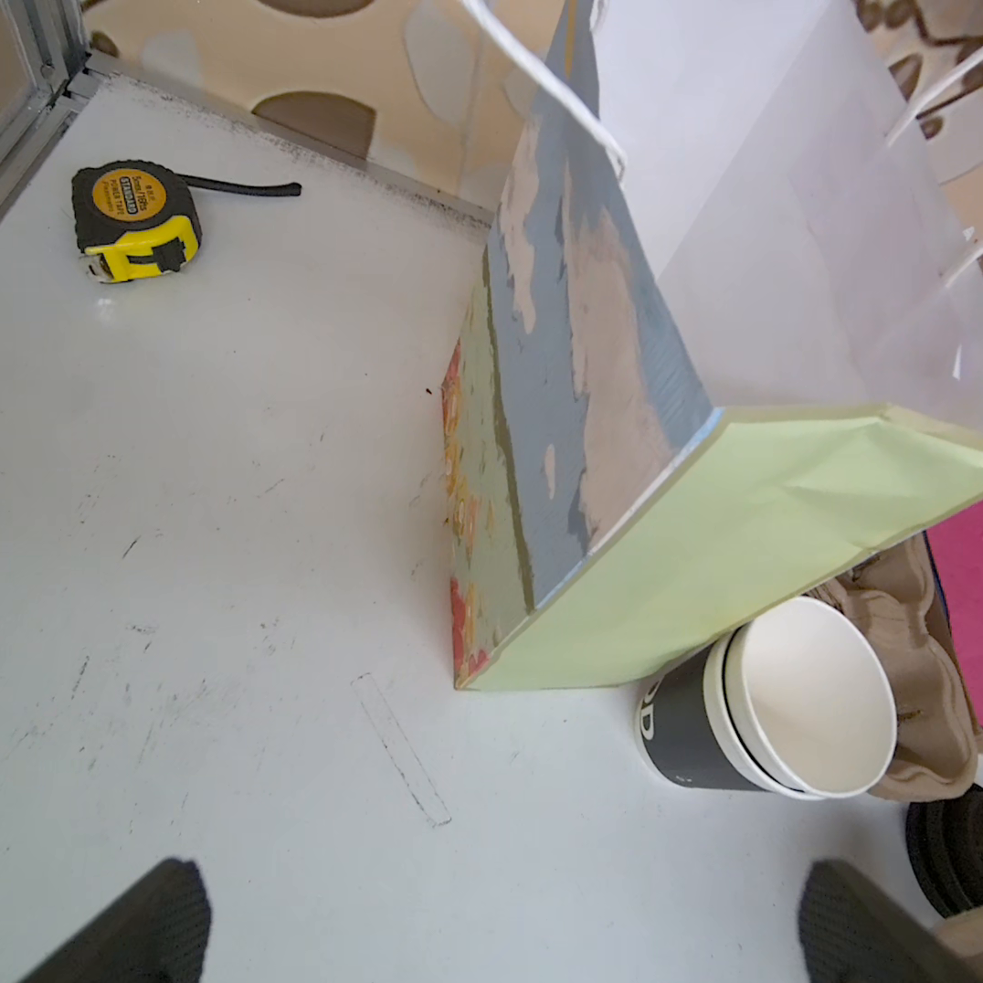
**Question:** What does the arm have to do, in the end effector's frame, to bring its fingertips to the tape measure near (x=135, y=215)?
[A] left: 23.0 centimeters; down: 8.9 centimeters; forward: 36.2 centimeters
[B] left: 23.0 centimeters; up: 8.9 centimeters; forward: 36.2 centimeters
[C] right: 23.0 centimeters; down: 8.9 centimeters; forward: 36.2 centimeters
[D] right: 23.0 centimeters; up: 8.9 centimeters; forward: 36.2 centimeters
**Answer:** B

